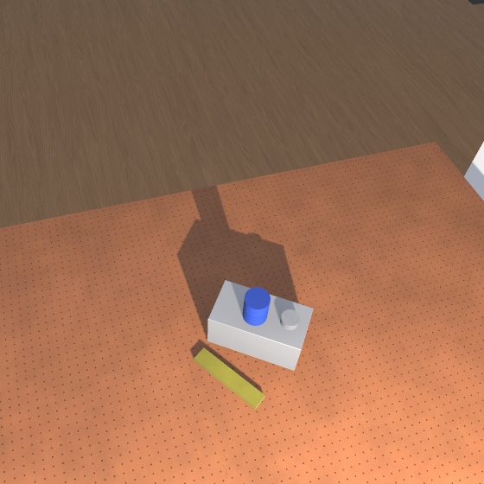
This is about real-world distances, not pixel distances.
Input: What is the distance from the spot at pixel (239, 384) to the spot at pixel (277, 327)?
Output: 73mm
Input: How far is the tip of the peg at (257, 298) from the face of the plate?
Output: 34mm
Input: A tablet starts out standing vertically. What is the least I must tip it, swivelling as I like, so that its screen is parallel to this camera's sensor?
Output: 52°
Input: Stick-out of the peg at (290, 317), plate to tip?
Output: 9mm
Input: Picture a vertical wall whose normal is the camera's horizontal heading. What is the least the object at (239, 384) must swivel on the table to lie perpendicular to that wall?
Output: 56°
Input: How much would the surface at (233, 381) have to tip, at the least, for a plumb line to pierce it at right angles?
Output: 1°
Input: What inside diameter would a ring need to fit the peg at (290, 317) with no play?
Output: 20mm
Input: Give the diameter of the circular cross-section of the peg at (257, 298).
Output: 27mm
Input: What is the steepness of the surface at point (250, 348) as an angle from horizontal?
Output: 90°
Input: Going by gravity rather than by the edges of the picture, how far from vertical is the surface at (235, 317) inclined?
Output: 90°
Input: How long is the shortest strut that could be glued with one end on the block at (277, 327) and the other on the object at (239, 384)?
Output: 12mm
